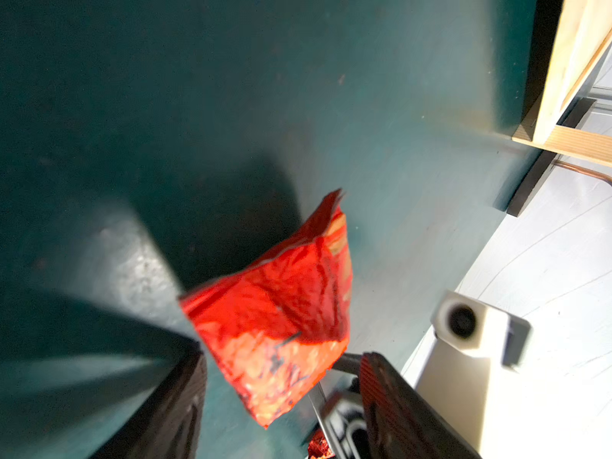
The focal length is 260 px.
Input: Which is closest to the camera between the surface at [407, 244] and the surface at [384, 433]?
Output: the surface at [384, 433]
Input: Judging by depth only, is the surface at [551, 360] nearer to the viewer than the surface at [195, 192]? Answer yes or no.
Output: no
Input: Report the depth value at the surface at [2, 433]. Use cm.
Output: 5.7 cm
